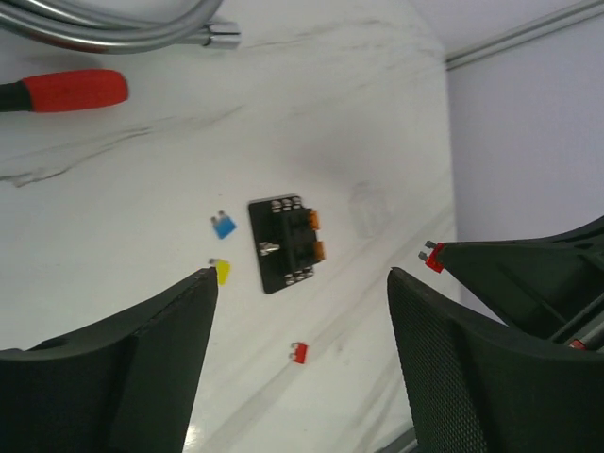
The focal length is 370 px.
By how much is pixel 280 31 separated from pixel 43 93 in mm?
259

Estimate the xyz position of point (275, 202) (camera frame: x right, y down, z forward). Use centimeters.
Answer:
(-2.6, -2.4, 35.3)

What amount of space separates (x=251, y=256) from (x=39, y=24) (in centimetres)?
21.5

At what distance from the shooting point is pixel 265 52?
0.369 meters

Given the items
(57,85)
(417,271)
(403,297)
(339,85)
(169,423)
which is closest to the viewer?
(169,423)

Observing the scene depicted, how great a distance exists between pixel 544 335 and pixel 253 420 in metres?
0.235

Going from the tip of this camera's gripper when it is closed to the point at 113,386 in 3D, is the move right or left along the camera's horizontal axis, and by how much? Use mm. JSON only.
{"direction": "left", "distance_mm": 32}

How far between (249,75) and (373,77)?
0.831 feet

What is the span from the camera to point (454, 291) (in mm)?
710

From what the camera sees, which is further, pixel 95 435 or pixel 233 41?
pixel 233 41

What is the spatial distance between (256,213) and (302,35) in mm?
225

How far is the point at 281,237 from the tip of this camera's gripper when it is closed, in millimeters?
193

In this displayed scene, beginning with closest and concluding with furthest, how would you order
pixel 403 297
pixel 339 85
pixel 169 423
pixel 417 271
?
1. pixel 169 423
2. pixel 403 297
3. pixel 339 85
4. pixel 417 271

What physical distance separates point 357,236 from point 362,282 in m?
0.059

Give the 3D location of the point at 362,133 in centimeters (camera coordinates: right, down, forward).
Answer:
(8.2, -12.8, 49.9)

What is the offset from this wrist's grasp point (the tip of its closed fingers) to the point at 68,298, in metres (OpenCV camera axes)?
(-0.135, 0.025, 0.071)

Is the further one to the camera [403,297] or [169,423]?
[403,297]

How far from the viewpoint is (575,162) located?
0.664 m

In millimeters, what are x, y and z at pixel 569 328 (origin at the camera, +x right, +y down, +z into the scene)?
(153, 58, 209)

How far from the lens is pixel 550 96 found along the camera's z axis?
0.699 metres

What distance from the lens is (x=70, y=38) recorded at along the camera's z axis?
0.709 ft

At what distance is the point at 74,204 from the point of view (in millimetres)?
228

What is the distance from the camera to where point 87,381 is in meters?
0.066

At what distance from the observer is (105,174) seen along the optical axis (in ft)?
0.798

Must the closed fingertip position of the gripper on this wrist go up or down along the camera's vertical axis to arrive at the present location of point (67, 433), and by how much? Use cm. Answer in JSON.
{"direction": "down", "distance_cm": 1.8}

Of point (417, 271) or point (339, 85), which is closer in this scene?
point (339, 85)

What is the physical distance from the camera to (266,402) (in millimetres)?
331
